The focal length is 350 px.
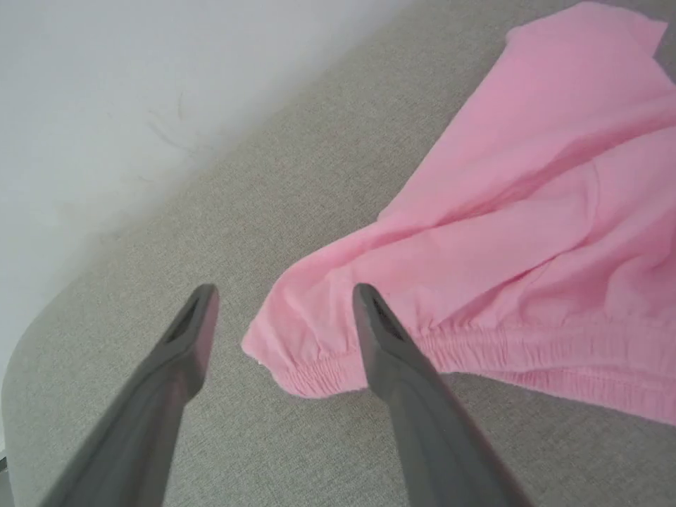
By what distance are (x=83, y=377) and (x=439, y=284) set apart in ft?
0.920

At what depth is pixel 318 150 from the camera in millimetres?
284

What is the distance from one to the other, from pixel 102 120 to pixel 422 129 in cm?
32.2

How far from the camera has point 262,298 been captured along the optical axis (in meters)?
0.234

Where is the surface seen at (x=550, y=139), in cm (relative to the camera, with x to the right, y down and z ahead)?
(11.3, -6.1, 19.2)

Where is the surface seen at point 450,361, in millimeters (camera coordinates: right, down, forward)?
(50, 49, 163)

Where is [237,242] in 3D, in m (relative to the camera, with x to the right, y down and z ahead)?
(-0.079, -0.008, 0.263)

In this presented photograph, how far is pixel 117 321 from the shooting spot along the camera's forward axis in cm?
26.7

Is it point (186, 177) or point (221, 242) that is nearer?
point (221, 242)

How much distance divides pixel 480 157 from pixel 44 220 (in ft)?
1.527

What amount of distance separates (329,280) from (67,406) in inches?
9.74

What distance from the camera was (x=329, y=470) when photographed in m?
0.182

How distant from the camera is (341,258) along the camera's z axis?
189mm

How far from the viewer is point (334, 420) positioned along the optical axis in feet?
0.624

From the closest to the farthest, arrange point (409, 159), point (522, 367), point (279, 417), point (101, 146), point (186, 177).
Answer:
point (522, 367)
point (279, 417)
point (409, 159)
point (101, 146)
point (186, 177)

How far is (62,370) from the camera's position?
0.265m

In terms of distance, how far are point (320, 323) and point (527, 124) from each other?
0.169 meters

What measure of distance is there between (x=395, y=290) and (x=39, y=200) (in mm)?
421

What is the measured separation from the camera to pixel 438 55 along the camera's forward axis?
296mm

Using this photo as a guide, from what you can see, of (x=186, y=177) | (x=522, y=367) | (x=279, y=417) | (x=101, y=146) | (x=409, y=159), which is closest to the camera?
(x=522, y=367)

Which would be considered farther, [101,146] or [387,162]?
[101,146]

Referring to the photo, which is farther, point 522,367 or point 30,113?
point 30,113

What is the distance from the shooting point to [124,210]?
0.430 metres
